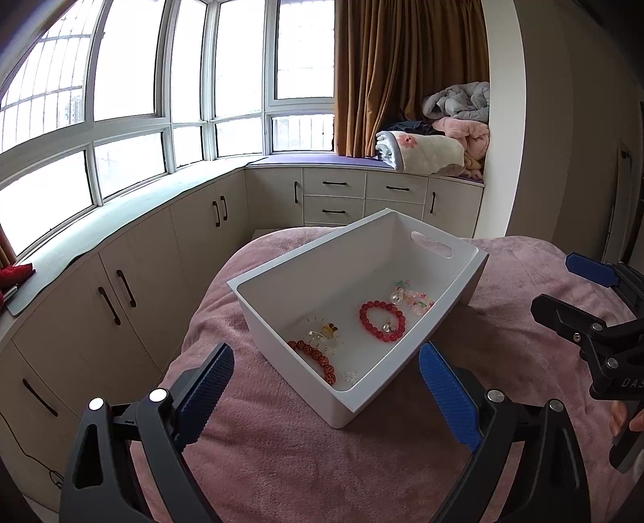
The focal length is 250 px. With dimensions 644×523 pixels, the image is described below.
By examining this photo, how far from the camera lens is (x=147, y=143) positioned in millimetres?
1129

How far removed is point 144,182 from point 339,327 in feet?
5.203

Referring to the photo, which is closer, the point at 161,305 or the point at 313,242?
the point at 313,242

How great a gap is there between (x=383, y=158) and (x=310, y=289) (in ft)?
4.571

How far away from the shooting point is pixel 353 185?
131.7cm

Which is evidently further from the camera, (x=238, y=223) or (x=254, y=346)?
(x=238, y=223)

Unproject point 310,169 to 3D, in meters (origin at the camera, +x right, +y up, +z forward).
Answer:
(-0.081, 0.604, 1.291)

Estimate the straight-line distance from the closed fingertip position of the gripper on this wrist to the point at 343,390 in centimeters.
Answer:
15.4

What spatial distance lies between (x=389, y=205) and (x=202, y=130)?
66.80 inches

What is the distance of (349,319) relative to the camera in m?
0.341

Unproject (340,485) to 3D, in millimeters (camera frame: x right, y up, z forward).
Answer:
(14, -185, 161)

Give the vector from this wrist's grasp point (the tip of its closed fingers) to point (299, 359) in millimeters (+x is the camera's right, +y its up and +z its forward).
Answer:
(-19, -28, 49)

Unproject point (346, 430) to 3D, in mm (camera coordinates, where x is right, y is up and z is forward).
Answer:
(22, -153, 212)

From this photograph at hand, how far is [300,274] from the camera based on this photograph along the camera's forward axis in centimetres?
30.5

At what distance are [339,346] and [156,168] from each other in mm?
1751

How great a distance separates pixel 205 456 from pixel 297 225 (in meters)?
1.404

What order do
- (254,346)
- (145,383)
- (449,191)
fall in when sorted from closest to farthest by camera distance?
(254,346), (145,383), (449,191)

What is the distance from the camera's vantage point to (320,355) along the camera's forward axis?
0.947ft

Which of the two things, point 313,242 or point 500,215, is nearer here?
point 313,242

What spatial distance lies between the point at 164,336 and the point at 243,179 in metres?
0.984

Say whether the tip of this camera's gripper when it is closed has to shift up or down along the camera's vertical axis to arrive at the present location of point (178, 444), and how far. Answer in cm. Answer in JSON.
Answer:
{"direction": "down", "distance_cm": 1.7}

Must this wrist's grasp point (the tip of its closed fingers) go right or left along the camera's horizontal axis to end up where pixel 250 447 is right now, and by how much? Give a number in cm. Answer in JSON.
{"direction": "left", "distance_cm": 7.1}

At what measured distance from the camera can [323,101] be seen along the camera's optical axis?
5.051 feet

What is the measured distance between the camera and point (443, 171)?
3.911 ft

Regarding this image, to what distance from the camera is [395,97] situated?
4.347ft

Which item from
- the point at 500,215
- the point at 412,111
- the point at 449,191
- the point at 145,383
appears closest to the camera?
the point at 145,383

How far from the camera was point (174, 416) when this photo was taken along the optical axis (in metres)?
0.060
